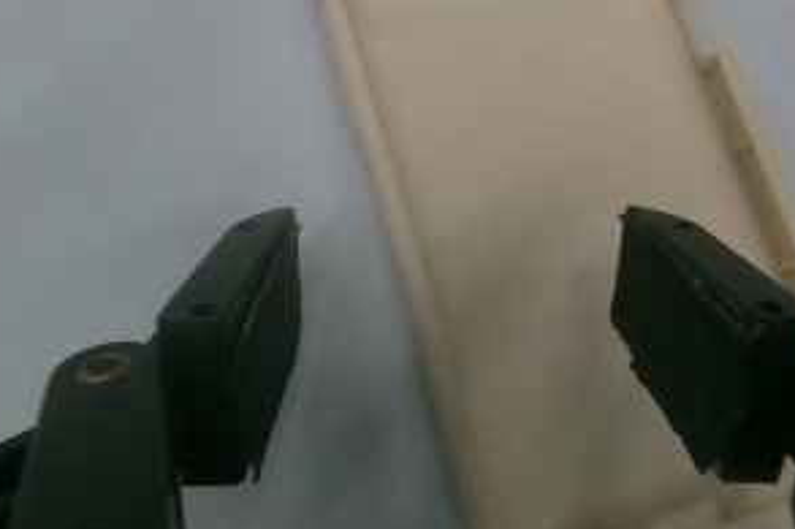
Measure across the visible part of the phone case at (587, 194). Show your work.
Real size ≈ 8.6 cm
Edges: (395, 251), (768, 142)
Size in pixels = √((768 - 395)² + (251 - 142)²) = 389 px
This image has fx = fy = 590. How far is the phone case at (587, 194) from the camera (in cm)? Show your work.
Distance = focal length · real size / size in pixels = 590 · 8.6 / 389 = 13.0 cm
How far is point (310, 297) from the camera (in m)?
0.115
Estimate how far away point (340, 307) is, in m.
0.115
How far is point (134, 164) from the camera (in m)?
0.117
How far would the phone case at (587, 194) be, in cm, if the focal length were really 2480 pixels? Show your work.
Distance = focal length · real size / size in pixels = 2480 · 8.6 / 389 = 54.8 cm
